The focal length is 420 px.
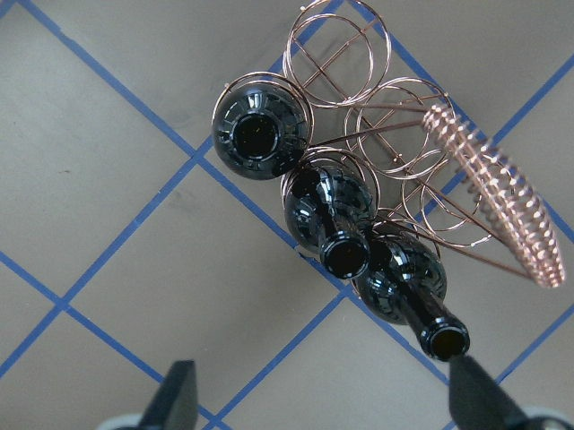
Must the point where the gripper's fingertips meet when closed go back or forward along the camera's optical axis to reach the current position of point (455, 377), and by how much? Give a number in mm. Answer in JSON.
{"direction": "back", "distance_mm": 20}

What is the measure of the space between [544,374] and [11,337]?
0.67 m

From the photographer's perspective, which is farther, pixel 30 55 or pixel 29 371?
pixel 29 371

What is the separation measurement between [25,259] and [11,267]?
0.065ft

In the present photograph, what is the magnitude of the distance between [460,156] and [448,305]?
0.41 m

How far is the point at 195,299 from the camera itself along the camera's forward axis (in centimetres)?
49.8

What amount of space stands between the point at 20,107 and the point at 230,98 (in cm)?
29.0

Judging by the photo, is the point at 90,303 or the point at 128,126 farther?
the point at 90,303

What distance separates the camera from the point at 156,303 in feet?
1.63

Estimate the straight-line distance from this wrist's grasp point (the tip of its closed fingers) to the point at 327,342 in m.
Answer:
0.37

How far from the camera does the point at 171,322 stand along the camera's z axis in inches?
19.76

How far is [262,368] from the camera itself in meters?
0.52

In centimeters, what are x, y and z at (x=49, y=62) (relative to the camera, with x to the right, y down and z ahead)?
(-25.3, -16.2, 43.9)

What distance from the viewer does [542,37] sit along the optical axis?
1.509 ft

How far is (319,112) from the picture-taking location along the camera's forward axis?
46.4cm

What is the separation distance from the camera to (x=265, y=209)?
48.2cm

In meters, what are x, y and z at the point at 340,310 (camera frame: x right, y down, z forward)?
(0.063, 0.117, 0.511)

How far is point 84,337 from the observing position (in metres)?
0.50

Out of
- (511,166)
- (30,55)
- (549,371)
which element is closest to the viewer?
(511,166)

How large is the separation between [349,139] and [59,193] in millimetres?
329

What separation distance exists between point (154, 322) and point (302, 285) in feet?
0.60

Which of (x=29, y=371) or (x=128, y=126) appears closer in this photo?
(x=128, y=126)

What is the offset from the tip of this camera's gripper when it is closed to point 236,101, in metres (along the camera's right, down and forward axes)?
(-0.048, -0.137, 0.132)

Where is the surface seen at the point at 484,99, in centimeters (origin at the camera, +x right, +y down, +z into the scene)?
(22.1, -13.0, 47.0)

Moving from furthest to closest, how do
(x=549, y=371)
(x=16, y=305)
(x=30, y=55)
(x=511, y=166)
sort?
(x=549, y=371) > (x=16, y=305) > (x=30, y=55) > (x=511, y=166)

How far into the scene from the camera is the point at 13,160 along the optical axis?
1.497ft

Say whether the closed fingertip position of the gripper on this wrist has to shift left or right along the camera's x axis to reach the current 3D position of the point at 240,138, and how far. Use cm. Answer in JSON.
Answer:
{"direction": "left", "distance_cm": 4.6}
